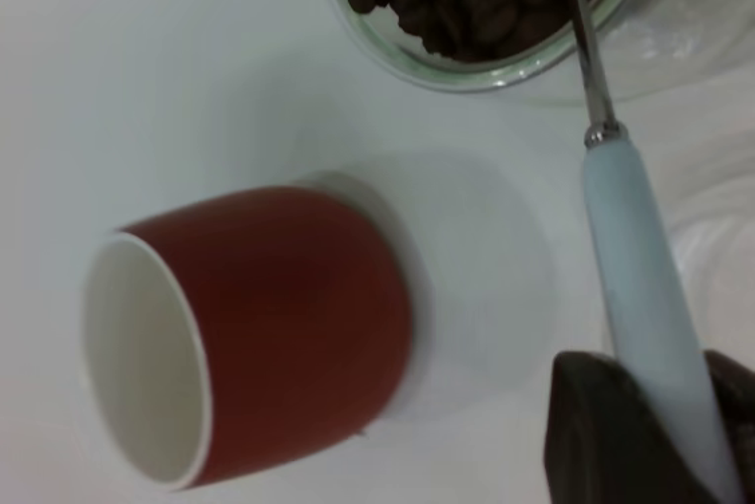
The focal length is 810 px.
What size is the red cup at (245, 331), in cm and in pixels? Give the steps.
Physical size ≈ 11.3 cm
Endpoints: (83, 375), (404, 290)
Size in pixels = √((404 - 83)² + (375 - 290)²) = 332 px
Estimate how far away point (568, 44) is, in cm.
14.1
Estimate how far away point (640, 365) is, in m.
0.11
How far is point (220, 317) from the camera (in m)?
0.23
